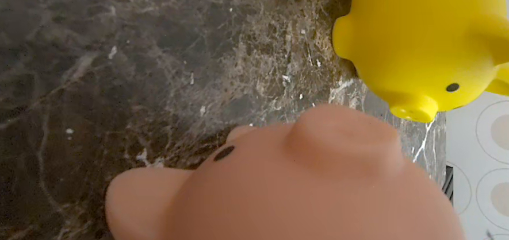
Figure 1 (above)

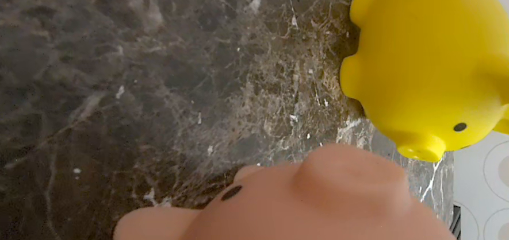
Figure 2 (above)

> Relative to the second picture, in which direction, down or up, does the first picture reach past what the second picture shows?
Down.
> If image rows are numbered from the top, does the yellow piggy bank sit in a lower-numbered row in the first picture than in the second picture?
Yes.
